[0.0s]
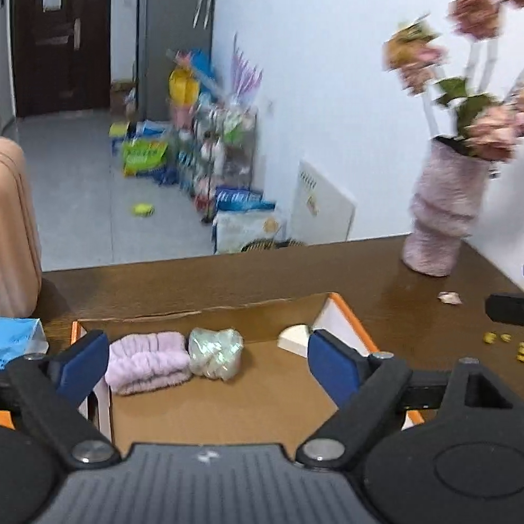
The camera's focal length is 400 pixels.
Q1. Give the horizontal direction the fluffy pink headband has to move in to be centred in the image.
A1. right

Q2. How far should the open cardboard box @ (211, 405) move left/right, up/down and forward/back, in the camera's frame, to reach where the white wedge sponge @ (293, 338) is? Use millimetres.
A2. 106 mm to the right / 60 mm up / 72 mm forward

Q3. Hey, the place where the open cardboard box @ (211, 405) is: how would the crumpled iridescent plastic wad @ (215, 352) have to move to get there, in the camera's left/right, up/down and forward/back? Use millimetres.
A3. 5 mm to the left / 62 mm down / 9 mm back

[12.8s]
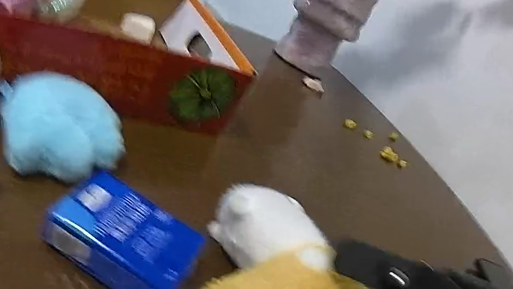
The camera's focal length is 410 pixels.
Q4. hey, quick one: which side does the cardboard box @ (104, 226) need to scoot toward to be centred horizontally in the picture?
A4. right

